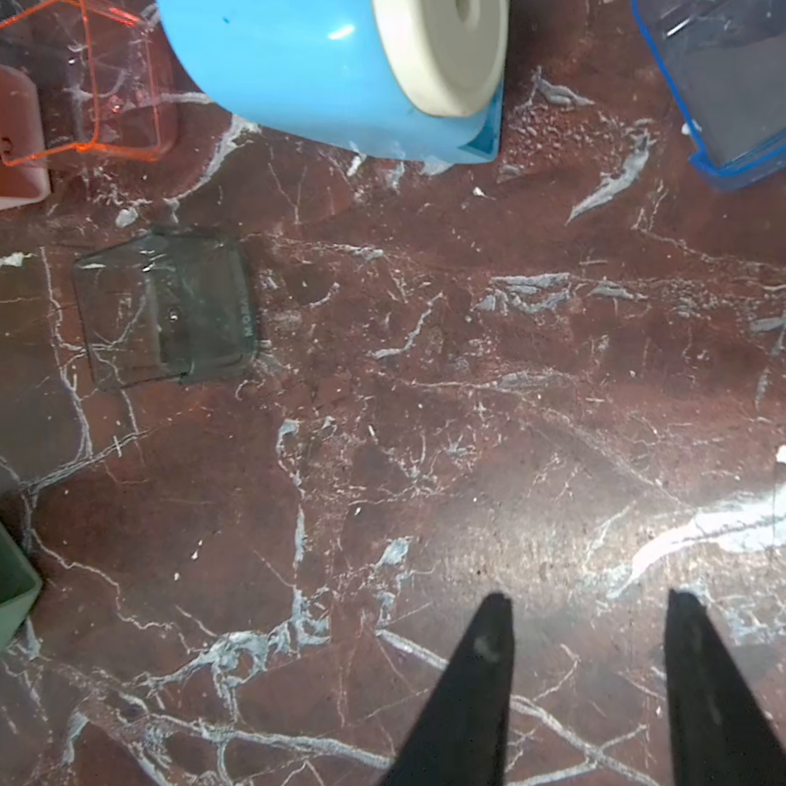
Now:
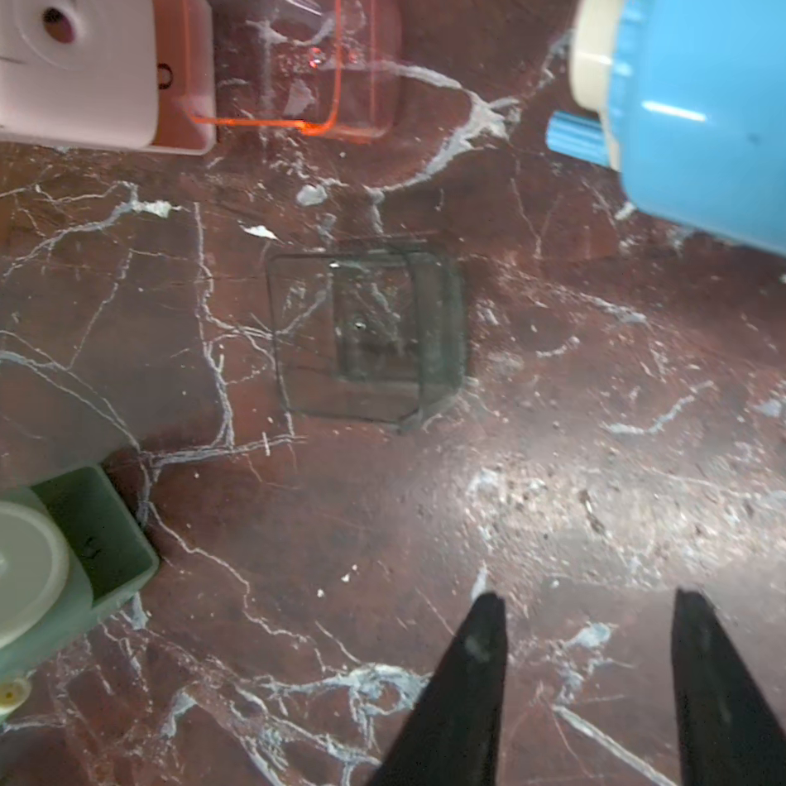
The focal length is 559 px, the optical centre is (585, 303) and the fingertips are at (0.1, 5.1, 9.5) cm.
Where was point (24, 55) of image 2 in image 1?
out of view
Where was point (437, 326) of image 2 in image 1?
[231, 301]
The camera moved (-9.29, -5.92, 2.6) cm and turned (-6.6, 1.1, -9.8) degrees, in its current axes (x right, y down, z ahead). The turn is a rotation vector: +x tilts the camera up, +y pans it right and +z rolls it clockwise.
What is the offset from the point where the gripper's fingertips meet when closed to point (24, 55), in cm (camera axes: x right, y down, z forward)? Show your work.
Same point in image 1: out of view, so can't triangulate
Estimated depth ~ 14.3 cm
Right of the camera ~ -14.4 cm
Down from the camera ~ -5.9 cm
From the fingertips = (right, down, depth) - fingertips = (-14.4, -5.9, 14.3) - (0.1, 5.1, 9.5) = (-14.5, -11.0, 4.8) cm
Between the fingers? no
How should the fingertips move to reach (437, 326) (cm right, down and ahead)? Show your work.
Same point in image 1: (231, 301)
Lens distortion: small
Without the rotation = (231, 301) rotated by (6.6, -1.1, 9.8) degrees = (222, 173)
Disparity in x = 222 - 437 = -215 px
Pixels from centre = 222 - 585 = -363 px
Depth = (focal length * move right - pixels from centre * move ahead) / disparity = (559 * (-9.29) - (-363) * 2.6) / (-215) = (-5193.11 - (-943.8)) / (-215) = -4249.31 / (-215) = 19.8 cm
Right of the camera = (x - centre x) * depth / focal length = (437 - 585) * 19.8 / 559 = -5.2 cm
Down from the camera = (y - centre y) * depth / focal length = (326 - 303) * 19.8 / 559 = 0.8 cm
From the fingertips = (right, down, depth) - fingertips = (-5.2, 0.8, 19.8) - (0.1, 5.1, 9.5) = (-5.3, -4.3, 10.3) cm
Between the fingers? no
